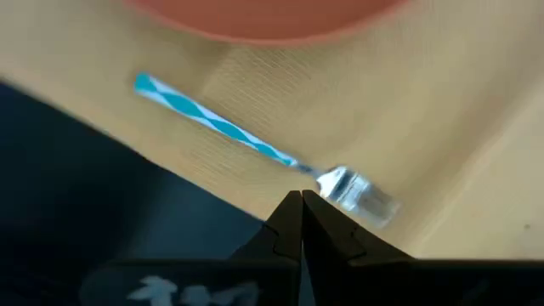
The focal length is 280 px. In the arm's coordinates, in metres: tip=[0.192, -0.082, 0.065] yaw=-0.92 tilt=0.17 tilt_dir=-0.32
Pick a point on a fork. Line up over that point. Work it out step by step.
Fork: pixel (246, 139)
Going straight down, the gripper lands at: (275, 156)
Gap right in the image ≈ -0.018 m
Gap up in the image ≈ 0.011 m
Image right, in the arm's axes = (cos(yaw), sin(yaw)) = (cos(-0.92), sin(-0.92)) = (0.606, -0.796)
Image up, in the arm's axes = (-sin(yaw), cos(yaw)) = (0.796, 0.606)
Move = gap right × image right + gap up × image up = -0.018 × (0.606, -0.796) + 0.011 × (0.796, 0.606) = (-0.002, 0.021) m
Target = tip + move = (0.192, -0.082) + (-0.002, 0.021) = (0.190, -0.061) m
Distance to move = √((-0.002)² + 0.021²) = 0.021 m
Lined up to begin with (within 0.02 m)? 0.021 ≥ 0.02, so no
